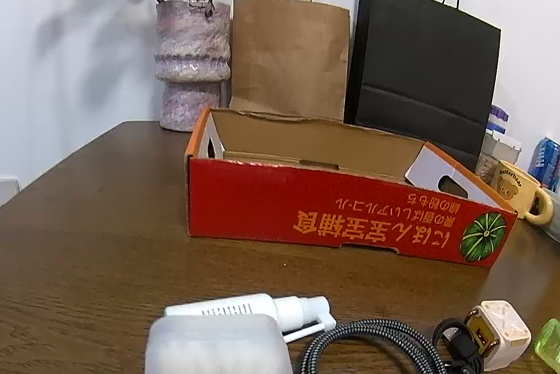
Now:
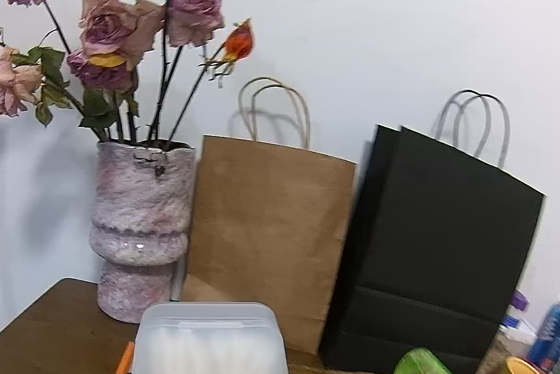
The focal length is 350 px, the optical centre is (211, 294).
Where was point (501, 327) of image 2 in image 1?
[487, 130]
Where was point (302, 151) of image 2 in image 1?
[308, 2]
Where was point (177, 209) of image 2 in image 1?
[221, 42]
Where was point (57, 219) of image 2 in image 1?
[115, 77]
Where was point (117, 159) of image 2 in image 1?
[176, 9]
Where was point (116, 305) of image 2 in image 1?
[179, 118]
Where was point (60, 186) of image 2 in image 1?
[116, 52]
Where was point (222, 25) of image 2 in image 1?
out of view
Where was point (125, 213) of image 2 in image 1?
[185, 44]
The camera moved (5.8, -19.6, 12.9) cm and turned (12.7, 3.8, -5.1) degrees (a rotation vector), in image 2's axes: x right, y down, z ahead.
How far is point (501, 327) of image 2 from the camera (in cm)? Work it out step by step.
Match in image 1: (487, 130)
Lens distortion: too large to triangulate
Depth by eye ≈ 38.3 cm
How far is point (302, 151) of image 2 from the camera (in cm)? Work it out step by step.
Match in image 1: (308, 2)
Lens distortion: too large to triangulate
Depth by eye ≈ 40.1 cm
